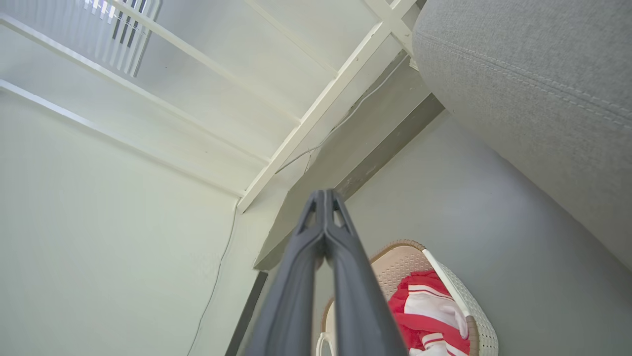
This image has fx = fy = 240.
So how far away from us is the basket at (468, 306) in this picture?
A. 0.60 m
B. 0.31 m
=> B.
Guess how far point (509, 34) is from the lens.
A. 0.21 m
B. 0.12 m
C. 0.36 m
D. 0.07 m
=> A.
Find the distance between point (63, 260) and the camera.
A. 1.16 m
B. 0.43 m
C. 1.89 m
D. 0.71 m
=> D.
